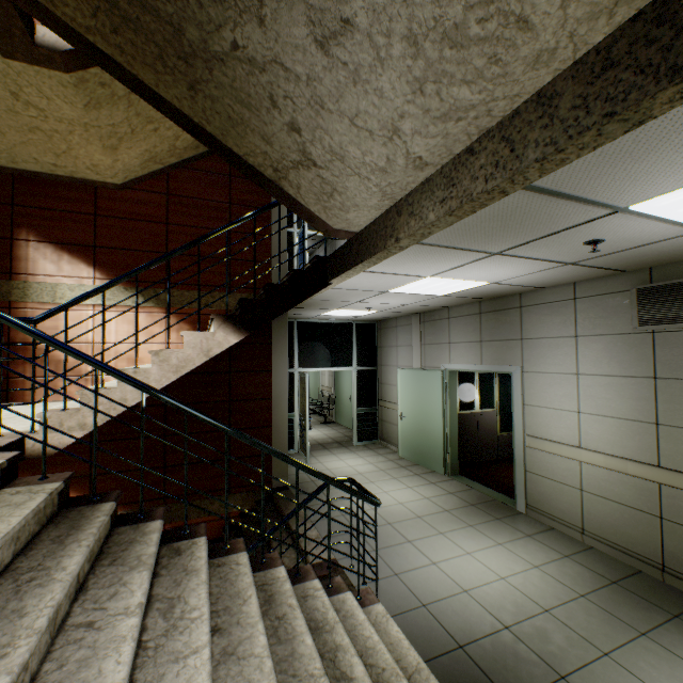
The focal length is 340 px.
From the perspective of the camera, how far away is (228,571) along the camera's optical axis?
2.39 metres

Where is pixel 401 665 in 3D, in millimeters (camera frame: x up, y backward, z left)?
(-2303, -2428, -429)

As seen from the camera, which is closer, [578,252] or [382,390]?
[578,252]

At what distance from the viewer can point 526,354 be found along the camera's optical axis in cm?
508

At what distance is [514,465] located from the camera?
526 cm

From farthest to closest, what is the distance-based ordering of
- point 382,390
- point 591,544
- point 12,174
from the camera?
point 382,390, point 12,174, point 591,544

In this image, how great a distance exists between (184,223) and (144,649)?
226 inches

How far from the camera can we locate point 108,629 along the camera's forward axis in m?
1.46

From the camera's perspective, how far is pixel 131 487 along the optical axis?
5.37 meters

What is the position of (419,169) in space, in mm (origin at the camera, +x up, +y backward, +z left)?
(1043, -2066, -475)

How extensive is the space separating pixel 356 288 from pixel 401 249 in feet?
6.69

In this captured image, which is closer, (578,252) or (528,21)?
(528,21)

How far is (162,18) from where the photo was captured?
1.91 m

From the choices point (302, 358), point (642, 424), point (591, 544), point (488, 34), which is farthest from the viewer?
point (302, 358)

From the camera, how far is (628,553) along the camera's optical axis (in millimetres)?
3865

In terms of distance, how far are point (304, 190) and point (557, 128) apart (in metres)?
1.82

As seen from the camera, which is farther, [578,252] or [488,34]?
[578,252]

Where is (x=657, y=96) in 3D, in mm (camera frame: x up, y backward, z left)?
(785, -1095, -1014)

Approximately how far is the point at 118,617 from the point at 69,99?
4.62m

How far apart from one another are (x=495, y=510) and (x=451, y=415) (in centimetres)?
188

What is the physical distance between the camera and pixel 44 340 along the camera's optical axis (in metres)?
2.30

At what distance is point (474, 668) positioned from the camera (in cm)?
259

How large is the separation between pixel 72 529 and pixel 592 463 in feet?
16.8
